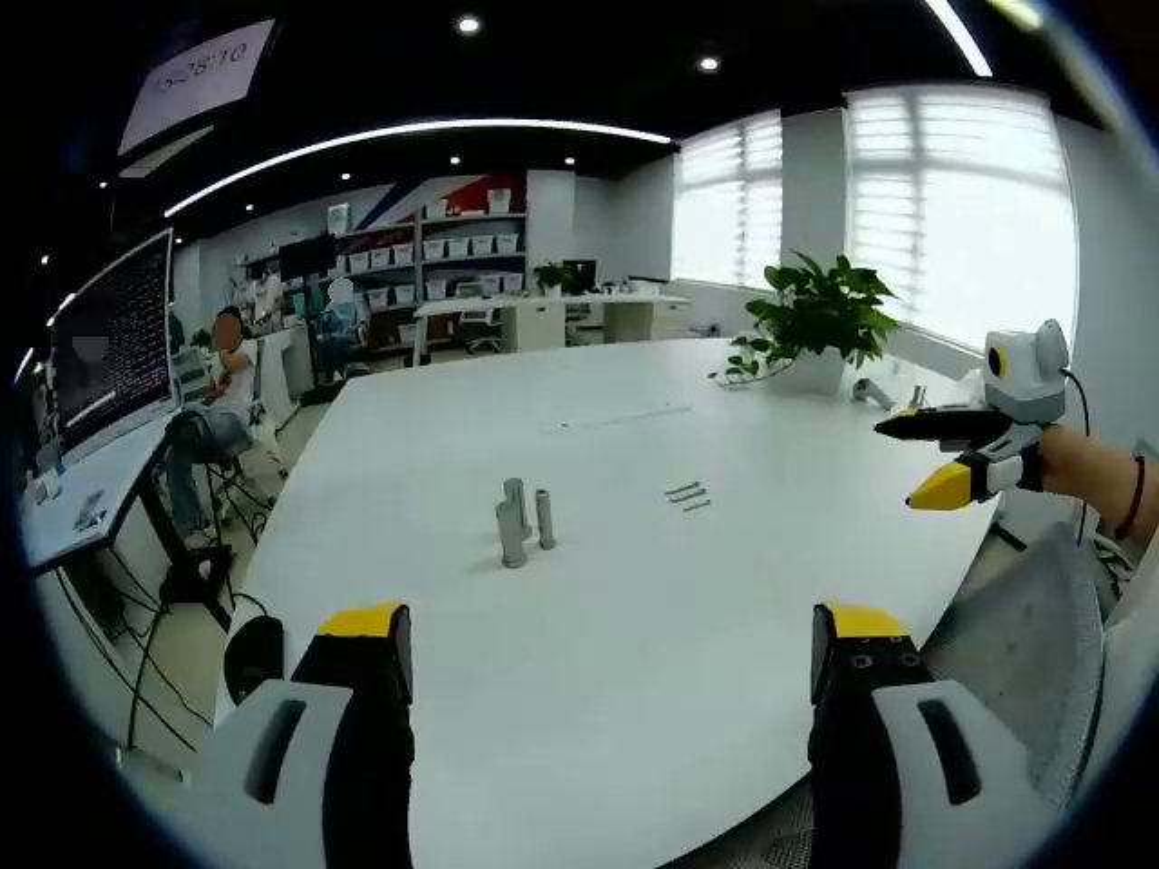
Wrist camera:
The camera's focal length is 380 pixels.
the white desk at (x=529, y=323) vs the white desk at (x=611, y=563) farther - the white desk at (x=529, y=323)
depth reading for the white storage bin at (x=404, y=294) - 423.6 centimeters
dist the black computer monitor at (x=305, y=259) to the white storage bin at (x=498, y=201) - 272.8 centimeters
